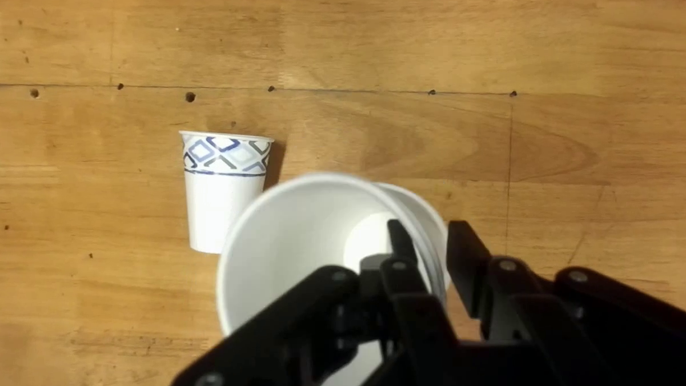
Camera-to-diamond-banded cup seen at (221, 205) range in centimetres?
33.2
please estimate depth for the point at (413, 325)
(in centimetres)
9.3
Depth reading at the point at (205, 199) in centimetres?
33.1
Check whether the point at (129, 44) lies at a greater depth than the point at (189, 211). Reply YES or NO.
YES
